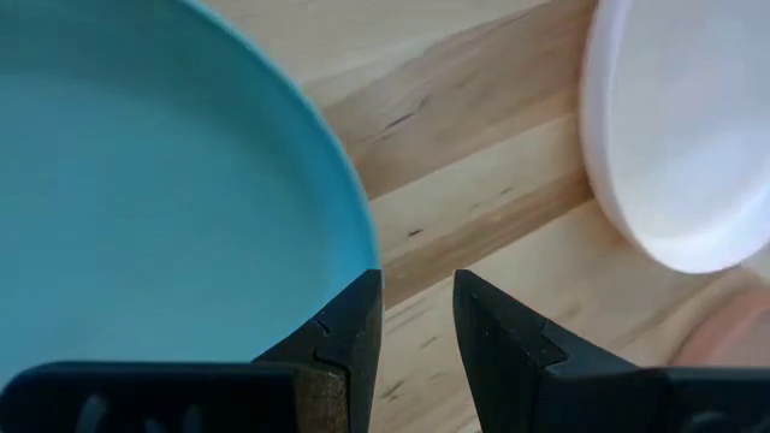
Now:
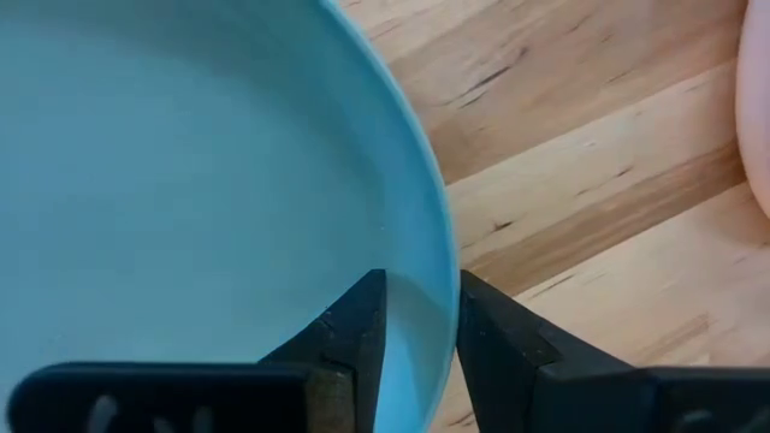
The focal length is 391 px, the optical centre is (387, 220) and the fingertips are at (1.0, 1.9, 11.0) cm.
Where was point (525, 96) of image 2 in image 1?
[427, 134]
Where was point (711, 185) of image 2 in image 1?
[569, 202]
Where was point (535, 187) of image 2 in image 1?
[439, 202]
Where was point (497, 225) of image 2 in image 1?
[410, 232]
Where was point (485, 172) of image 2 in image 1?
[399, 190]
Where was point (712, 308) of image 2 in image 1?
[580, 297]
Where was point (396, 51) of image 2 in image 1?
[327, 100]
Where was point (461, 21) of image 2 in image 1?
[377, 78]
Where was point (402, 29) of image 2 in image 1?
[330, 84]
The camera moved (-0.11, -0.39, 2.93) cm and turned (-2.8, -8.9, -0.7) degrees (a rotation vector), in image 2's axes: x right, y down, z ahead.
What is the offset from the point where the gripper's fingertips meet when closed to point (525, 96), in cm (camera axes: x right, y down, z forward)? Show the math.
Match in image 1: (427, 134)
Lens distortion: small
With the camera's turn undone = (427, 134) rotated by (2.8, 8.9, 0.7) degrees = (492, 112)
Disparity in x = 492 - 525 = -33 px
Pixels from centre = 492 - 387 = 105 px
Depth = (focal length × move right - pixels from centre × move ahead) / disparity = (391 × (-0.11) - 105 × 2.93) / (-33) = (-43.01 - 307.65) / (-33) = -350.66 / (-33) = 10.6 cm
Right of the camera = (x - centre x) × depth / focal length = (525 - 387) × 10.6 / 391 = 3.7 cm
Down from the camera = (y - centre y) × depth / focal length = (96 - 220) × 10.6 / 391 = -3.4 cm
From the fingertips = (right, down, depth) - fingertips = (3.7, -3.4, 10.6) - (1.0, 1.9, 11.0) = (2.7, -5.3, -0.4) cm
Between the fingers? no
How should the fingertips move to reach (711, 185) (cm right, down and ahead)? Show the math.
Match in image 1: (569, 202)
Lens distortion: small
With the camera's turn undone = (569, 202) rotated by (2.8, 8.9, 0.7) degrees = (651, 183)
Disparity in x = 651 - 711 = -60 px
Pixels from centre = 651 - 387 = 264 px
Depth = (focal length × move right - pixels from centre × move ahead) / disparity = (391 × (-0.11) - 264 × 2.93) / (-60) = (-43.01 - 773.52) / (-60) = -816.53 / (-60) = 13.6 cm
Right of the camera = (x - centre x) × depth / focal length = (711 - 387) × 13.6 / 391 = 11.3 cm
Down from the camera = (y - centre y) × depth / focal length = (185 - 220) × 13.6 / 391 = -1.2 cm
From the fingertips = (right, down, depth) - fingertips = (11.3, -1.2, 13.6) - (1.0, 1.9, 11.0) = (10.3, -3.1, 2.6) cm
Between the fingers? no
